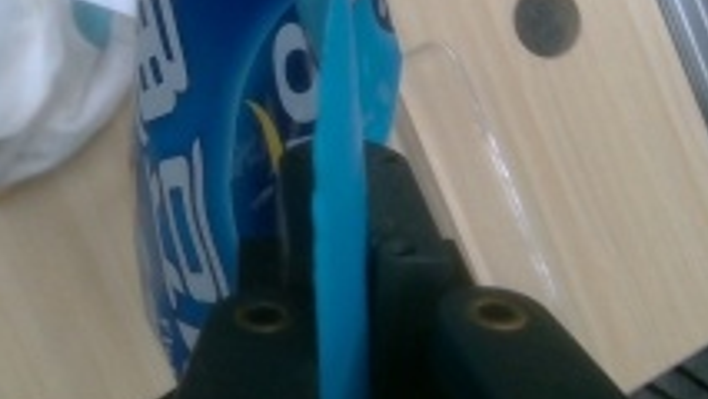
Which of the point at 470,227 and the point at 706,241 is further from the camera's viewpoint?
the point at 706,241

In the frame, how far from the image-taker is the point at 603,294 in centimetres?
50.2

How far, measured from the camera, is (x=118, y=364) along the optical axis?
1.330 feet

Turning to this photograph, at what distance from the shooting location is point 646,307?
1.683ft

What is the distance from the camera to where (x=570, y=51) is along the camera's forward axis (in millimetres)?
487

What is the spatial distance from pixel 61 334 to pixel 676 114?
42.0 centimetres

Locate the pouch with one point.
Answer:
(297,48)

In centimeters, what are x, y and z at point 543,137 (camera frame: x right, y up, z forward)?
(12.1, 4.1, 48.4)

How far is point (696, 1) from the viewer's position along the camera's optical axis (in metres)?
1.212

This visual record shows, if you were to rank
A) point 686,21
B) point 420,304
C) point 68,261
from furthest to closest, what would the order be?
point 686,21 > point 68,261 > point 420,304

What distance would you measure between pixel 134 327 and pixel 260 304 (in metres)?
0.357

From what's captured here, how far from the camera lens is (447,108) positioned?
0.461 m

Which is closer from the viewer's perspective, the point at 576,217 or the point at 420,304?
the point at 420,304

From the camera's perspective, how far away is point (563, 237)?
0.491 metres

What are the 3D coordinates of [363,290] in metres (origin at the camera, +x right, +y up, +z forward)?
(0.001, -0.010, 0.081)

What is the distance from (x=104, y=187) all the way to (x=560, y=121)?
11.48 inches

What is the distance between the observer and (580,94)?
49.0 cm

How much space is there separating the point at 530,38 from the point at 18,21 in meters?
0.313
